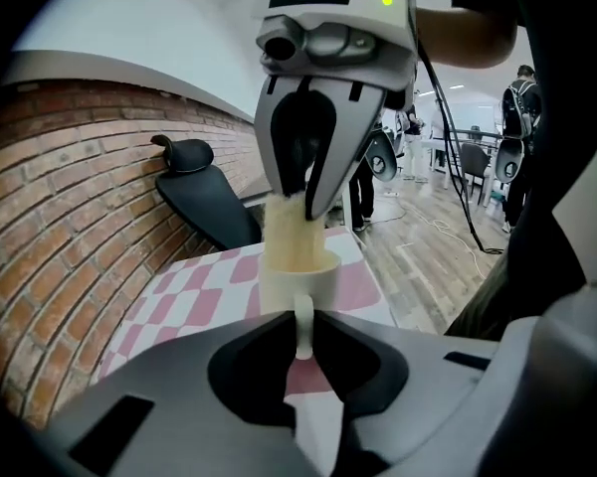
> How far back from the lens is point [229, 262]?
13.9 in
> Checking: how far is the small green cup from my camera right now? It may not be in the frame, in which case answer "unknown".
unknown
> Give the pixel coordinates of the cream cup. It may not be in the frame, in which case answer "unknown".
[297, 283]
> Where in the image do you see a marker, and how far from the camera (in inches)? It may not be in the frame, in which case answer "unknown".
unknown
> Find the apparent sponge. Give the pixel, then the depth in inches. It may not be in the frame, in which case answer "unknown".
[291, 235], 5.0 in
